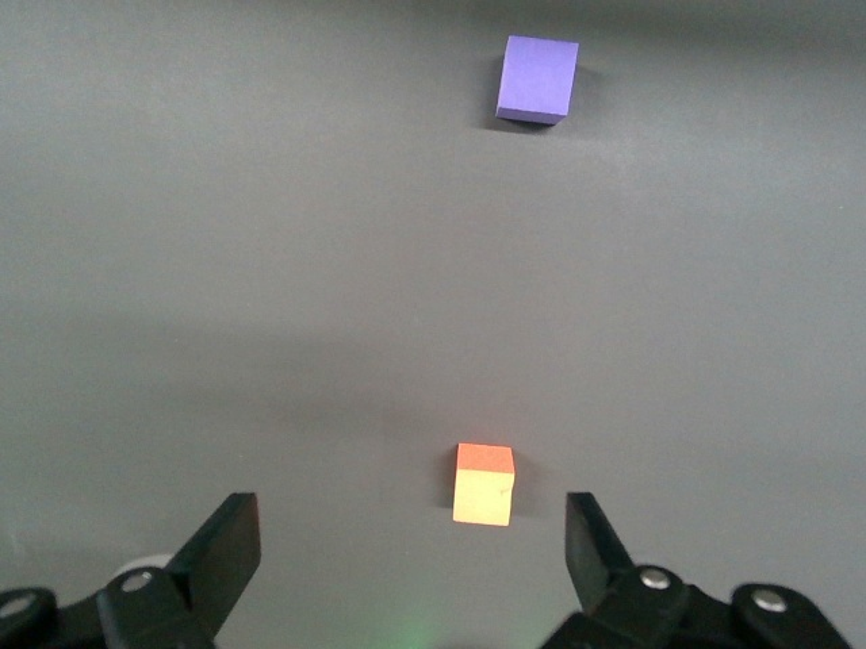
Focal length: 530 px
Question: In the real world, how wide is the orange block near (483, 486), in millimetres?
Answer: 61 millimetres

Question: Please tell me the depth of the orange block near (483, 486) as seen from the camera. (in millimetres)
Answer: 550 millimetres

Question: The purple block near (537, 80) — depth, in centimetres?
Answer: 46.4 centimetres

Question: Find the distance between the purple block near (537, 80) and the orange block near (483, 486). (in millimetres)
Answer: 399 millimetres

